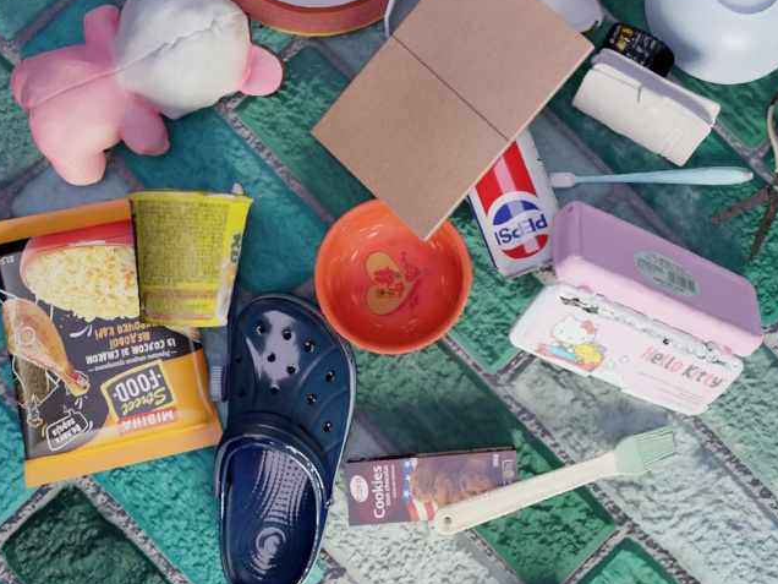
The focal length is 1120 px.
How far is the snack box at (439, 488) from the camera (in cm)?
93.7
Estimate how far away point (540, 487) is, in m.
0.920
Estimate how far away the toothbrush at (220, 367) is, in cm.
95.4
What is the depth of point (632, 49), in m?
0.944
